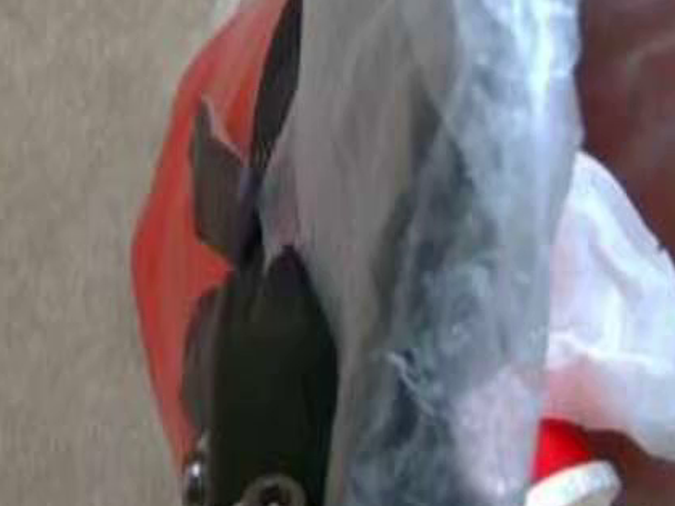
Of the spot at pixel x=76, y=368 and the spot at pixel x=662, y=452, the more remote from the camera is the spot at pixel x=76, y=368.
